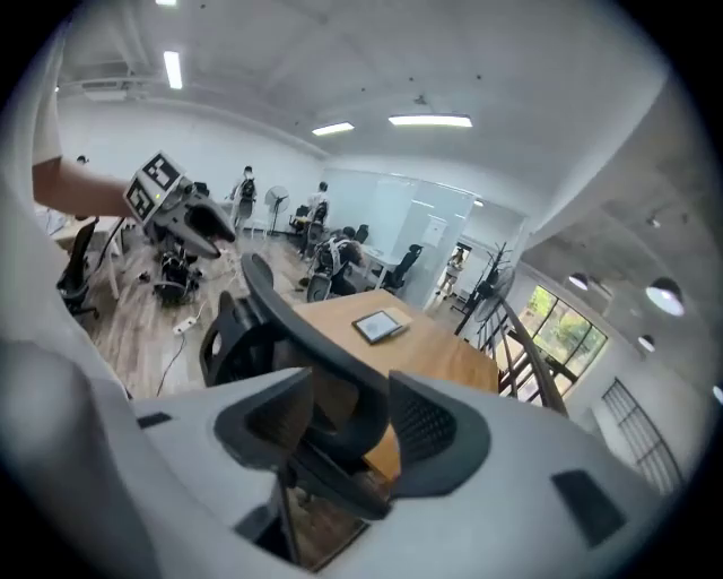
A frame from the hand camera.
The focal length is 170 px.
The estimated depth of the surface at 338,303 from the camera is 100 cm.
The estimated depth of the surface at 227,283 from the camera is 202 cm.
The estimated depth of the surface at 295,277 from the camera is 288 cm.
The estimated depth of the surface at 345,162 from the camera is 415 cm.
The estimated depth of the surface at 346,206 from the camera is 431 cm.
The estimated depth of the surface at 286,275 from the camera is 286 cm.
